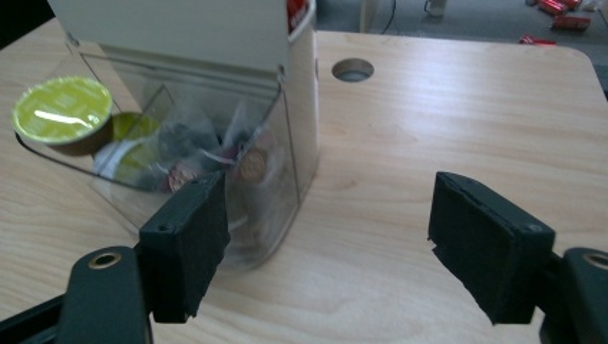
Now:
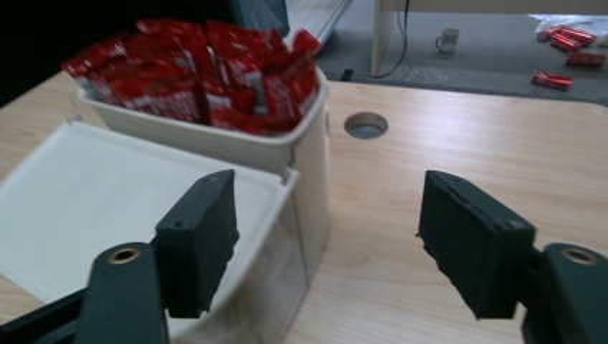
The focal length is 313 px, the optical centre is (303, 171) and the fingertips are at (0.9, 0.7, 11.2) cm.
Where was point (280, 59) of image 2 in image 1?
out of view
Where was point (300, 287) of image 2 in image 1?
[292, 207]
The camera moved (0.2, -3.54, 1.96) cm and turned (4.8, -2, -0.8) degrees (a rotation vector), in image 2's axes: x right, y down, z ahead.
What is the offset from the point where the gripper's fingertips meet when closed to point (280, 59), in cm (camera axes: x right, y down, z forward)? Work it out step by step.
Match in image 1: out of view, so can't triangulate
Depth ≈ 15.4 cm
Right of the camera = (x - centre x) × depth / focal length = (280 - 303) × 15.4 / 313 = -1.1 cm
Down from the camera = (y - centre y) × depth / focal length = (59 - 171) × 15.4 / 313 = -5.5 cm
From the fingertips = (right, down, depth) - fingertips = (-1.1, -5.5, 15.4) - (0.9, 0.7, 11.2) = (-2.0, -6.2, 4.2) cm
Is that point where the fingertips would close? no
